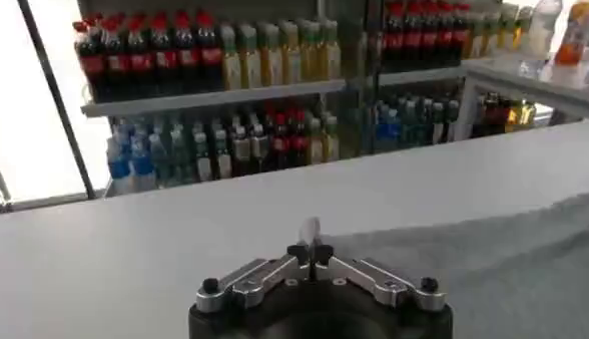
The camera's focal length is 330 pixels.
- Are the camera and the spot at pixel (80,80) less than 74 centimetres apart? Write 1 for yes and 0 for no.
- 0
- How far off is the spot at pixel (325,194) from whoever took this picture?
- The camera is 40.7 centimetres from the spot at pixel (325,194).
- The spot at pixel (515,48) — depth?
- About 137.4 centimetres.
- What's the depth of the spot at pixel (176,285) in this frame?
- It's about 28.3 centimetres away.
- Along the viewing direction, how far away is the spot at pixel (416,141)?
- I'd estimate 143.0 centimetres.
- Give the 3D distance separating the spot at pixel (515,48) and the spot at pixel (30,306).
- Close to 169.9 centimetres.
